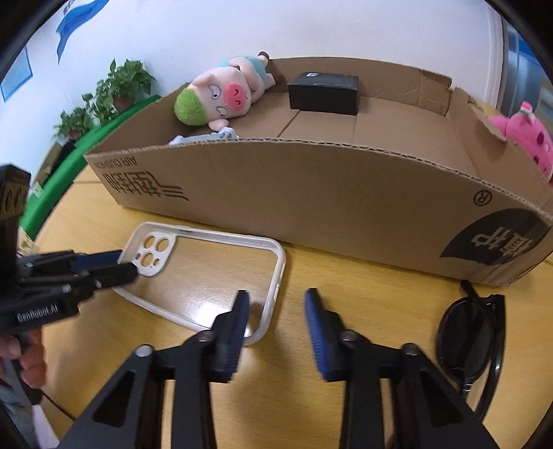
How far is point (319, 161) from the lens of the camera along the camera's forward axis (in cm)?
8.0

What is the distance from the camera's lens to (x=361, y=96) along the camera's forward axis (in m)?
0.298

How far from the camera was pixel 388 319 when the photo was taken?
0.367 feet

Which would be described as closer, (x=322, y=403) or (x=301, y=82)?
(x=322, y=403)

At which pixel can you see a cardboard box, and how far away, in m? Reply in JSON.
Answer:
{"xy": [311, 193], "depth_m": 0.098}

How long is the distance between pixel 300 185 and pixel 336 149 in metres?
0.028

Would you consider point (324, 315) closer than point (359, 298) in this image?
Yes

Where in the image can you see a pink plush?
(525, 134)

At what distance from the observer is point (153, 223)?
0.186 m

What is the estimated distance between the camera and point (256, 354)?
11.4 centimetres

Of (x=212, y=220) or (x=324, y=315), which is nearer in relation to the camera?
(x=324, y=315)

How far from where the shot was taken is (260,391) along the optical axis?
0.100m

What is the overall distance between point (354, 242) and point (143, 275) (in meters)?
0.168

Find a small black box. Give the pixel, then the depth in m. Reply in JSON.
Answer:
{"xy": [323, 91], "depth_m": 0.239}

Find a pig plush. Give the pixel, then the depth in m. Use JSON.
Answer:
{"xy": [221, 96], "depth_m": 0.238}

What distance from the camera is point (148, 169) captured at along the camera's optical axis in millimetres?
127

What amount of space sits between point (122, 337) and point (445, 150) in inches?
15.63

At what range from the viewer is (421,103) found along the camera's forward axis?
257 millimetres

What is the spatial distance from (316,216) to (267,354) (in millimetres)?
85

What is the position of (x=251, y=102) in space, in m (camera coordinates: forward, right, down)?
(0.300, -0.043, -0.230)

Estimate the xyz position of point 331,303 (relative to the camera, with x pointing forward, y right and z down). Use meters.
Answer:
(0.125, 0.034, 0.039)
